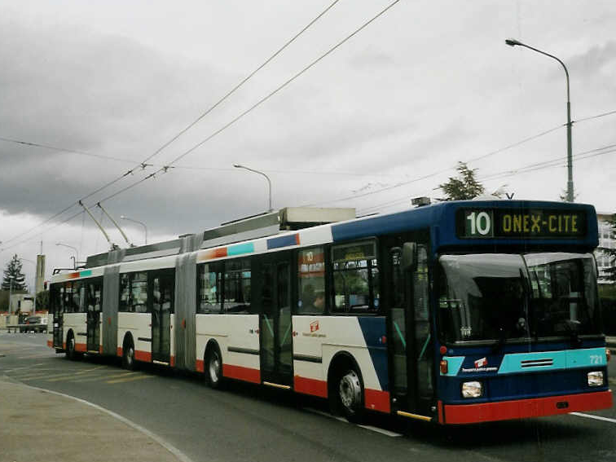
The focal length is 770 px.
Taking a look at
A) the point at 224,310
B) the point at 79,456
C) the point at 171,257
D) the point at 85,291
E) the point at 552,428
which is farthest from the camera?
the point at 85,291

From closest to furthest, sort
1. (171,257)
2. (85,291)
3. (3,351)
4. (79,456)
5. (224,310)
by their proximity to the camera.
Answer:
(79,456), (224,310), (171,257), (85,291), (3,351)

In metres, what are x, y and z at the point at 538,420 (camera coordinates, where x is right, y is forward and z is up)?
(3.03, 10.08, -2.50)

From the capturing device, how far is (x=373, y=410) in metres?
10.1

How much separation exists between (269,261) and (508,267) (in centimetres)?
527

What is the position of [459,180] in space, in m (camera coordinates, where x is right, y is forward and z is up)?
(6.66, 33.89, 2.22)

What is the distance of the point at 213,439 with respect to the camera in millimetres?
9570

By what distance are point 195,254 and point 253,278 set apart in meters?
3.12

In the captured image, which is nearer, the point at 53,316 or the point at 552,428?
the point at 552,428

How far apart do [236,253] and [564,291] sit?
700 centimetres

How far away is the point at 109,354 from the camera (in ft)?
70.6

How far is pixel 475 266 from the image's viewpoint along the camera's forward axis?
8.37 metres

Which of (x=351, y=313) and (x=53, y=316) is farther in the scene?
(x=53, y=316)

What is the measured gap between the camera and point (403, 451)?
8.42m

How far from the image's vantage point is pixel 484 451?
27.1 feet

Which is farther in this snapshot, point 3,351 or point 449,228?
point 3,351

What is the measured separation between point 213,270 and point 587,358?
328 inches

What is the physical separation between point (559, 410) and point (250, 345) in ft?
20.8

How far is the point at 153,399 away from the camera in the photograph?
1377 centimetres

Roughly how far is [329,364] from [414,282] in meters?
2.56

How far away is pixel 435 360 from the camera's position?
8.37 metres

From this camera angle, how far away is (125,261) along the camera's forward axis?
20999 millimetres

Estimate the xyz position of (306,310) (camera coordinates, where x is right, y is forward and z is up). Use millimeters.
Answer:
(-18, 11539, -1193)
